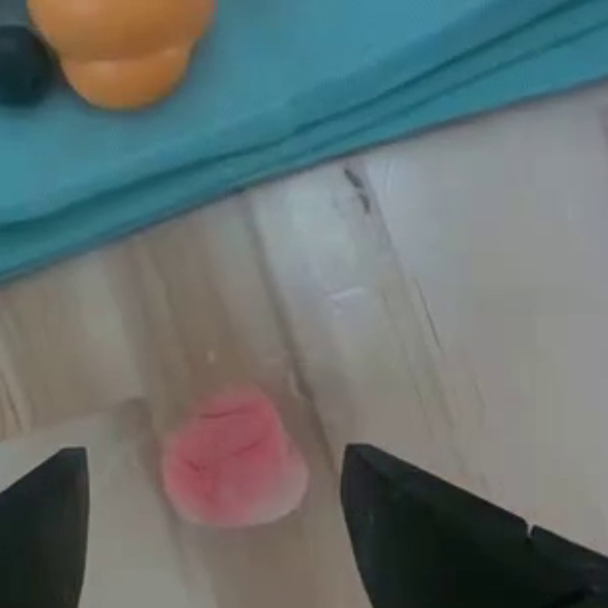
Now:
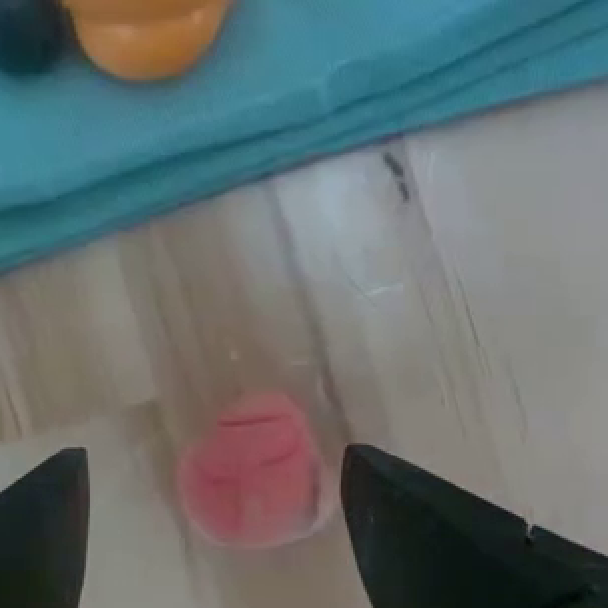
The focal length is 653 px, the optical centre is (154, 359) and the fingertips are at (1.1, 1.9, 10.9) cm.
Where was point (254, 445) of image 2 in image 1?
[229, 435]
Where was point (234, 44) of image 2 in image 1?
[204, 75]
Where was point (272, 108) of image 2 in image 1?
[239, 131]
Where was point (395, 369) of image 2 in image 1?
[362, 366]
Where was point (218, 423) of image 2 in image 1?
[198, 416]
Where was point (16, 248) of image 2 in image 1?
[13, 261]
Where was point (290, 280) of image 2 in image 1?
[263, 285]
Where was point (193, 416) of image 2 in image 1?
[175, 410]
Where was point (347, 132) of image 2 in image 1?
[310, 150]
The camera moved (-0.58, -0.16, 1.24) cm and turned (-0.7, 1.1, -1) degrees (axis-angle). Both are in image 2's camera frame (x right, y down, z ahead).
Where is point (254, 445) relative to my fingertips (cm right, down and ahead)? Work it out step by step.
Same point in image 1: (229, 435)
Lens distortion: small
Corrected for the turn = (229, 435) rotated by (0.7, -1.1, 1) degrees = (215, 428)
Disparity in x = 215 - 254 = -39 px
Pixels from centre = 215 - 154 = 61 px
Depth = (focal length · move right - pixels from centre · move ahead) / disparity = (653 · (-0.58) - 61 · 1.24) / (-39) = (-378.74 - 75.64) / (-39) = -454.38 / (-39) = 11.7 cm
Right of the camera = (x - centre x) · depth / focal length = (254 - 154) · 11.7 / 653 = 1.8 cm
Down from the camera = (y - centre y) · depth / focal length = (445 - 359) · 11.7 / 653 = 1.5 cm
Offset = (right, down, depth) - fingertips = (1.8, 1.5, 11.7) - (1.1, 1.9, 10.9) = (0.7, -0.4, 0.8) cm
Between the fingers? maybe
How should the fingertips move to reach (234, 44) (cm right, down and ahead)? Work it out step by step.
Same point in image 1: (204, 75)
Lens distortion: small
Corrected for the turn = (204, 75) rotated by (0.7, -1.1, 1) degrees = (197, 67)
Disparity in x = 197 - 234 = -37 px
Pixels from centre = 197 - 154 = 43 px
Depth = (focal length · move right - pixels from centre · move ahead) / disparity = (653 · (-0.58) - 43 · 1.24) / (-37) = (-378.74 - 53.32) / (-37) = -432.06 / (-37) = 11.7 cm
Right of the camera = (x - centre x) · depth / focal length = (234 - 154) · 11.7 / 653 = 1.4 cm
Down from the camera = (y - centre y) · depth / focal length = (44 - 359) · 11.7 / 653 = -5.6 cm
Offset = (right, down, depth) - fingertips = (1.4, -5.6, 11.7) - (1.1, 1.9, 10.9) = (0.3, -7.5, 0.8) cm
Between the fingers? no
